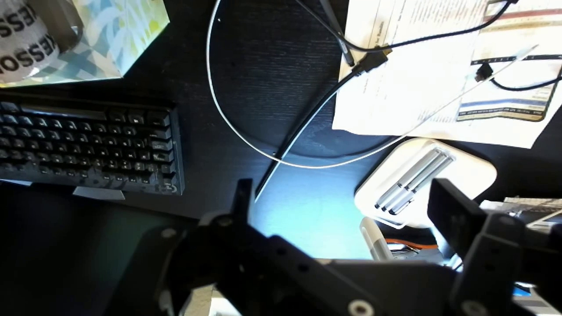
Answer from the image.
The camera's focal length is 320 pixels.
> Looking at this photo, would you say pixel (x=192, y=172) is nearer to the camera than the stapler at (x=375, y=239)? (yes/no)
no
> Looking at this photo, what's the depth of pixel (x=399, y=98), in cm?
41.5 cm from the camera.
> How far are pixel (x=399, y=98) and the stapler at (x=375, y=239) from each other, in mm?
Best guess: 188 mm.
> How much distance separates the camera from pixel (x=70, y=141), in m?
0.446 m or so.
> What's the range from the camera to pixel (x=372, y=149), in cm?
The depth is 48.1 cm.
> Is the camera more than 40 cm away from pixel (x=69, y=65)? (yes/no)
no
